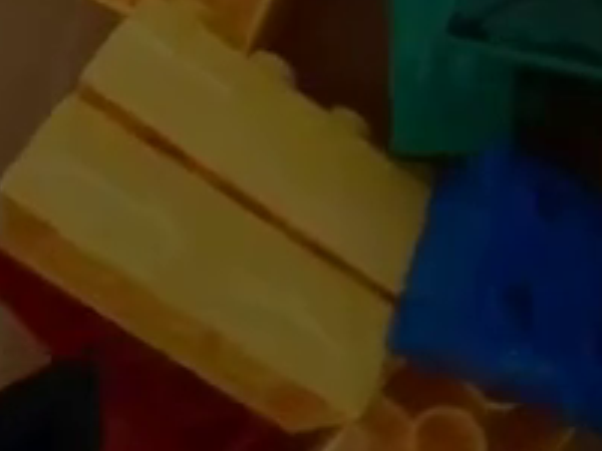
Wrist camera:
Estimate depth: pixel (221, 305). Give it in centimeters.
15.0cm from the camera.
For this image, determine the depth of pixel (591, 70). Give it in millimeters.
That's 126mm.
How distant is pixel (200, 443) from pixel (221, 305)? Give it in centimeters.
4.8cm
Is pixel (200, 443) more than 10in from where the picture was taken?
No.
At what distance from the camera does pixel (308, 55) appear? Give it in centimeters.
About 18.4cm from the camera.
